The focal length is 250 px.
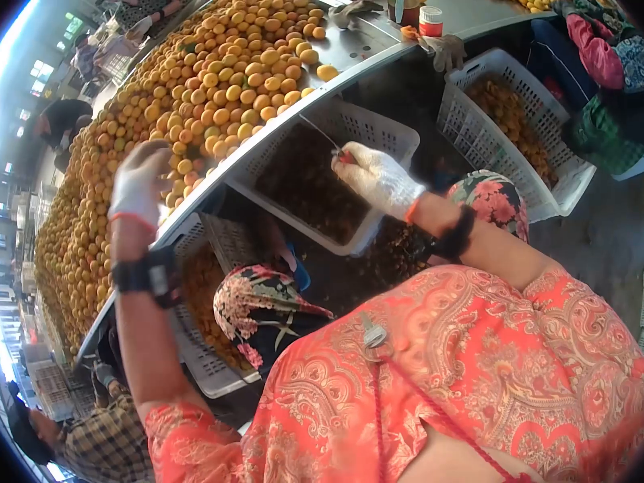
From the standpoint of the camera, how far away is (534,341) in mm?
122

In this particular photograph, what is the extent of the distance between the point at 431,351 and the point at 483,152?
74.6 centimetres

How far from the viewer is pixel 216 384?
26.66 inches

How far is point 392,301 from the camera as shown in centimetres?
25.4

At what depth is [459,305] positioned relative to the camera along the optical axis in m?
0.20

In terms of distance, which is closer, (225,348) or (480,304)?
(480,304)

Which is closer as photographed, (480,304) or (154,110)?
(480,304)

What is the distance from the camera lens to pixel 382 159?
0.961 feet

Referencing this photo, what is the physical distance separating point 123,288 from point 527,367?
0.38 metres

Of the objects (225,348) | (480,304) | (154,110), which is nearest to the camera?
(480,304)

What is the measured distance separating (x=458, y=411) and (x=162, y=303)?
29.5 centimetres

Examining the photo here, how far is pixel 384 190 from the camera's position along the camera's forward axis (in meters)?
0.28

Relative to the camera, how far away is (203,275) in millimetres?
857

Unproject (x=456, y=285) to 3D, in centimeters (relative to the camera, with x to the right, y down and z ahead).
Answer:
(13.3, 4.4, 21.7)

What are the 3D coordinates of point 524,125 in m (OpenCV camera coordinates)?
(0.733, -0.419, 0.588)

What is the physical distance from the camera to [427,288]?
23.4cm

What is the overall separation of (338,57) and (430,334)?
60.4 cm

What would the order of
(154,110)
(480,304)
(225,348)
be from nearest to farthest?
(480,304) < (154,110) < (225,348)

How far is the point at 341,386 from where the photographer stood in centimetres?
19.7

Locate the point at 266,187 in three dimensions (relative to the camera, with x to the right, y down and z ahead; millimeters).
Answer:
(-208, -204, 900)

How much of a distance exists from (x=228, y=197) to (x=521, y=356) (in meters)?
1.08

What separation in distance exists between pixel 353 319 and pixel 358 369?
0.235 ft
